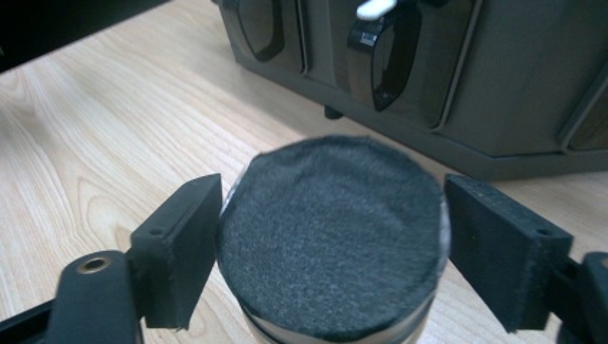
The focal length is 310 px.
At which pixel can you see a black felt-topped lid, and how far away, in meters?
(330, 237), 0.102 meters

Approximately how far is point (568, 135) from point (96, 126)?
461mm

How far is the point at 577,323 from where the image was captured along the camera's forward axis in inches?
2.47

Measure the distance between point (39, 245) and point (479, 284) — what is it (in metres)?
0.337

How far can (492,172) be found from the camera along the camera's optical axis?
0.246 metres

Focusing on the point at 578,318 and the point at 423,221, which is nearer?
the point at 578,318

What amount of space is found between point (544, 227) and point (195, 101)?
0.384m

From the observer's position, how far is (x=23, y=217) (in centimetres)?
29.5

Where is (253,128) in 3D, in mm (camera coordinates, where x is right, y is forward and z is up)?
(-55, 341, 48)

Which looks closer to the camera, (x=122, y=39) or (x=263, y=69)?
(x=263, y=69)

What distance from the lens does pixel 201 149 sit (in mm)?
328

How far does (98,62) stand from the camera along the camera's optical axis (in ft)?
1.620

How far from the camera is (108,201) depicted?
29.5 cm

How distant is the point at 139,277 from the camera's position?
6.6 cm

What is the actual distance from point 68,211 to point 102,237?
5.8 centimetres

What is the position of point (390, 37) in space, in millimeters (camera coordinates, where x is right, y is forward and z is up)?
(56, 200, 86)

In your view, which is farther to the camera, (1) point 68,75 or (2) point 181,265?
(1) point 68,75

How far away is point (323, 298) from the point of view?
8.9cm
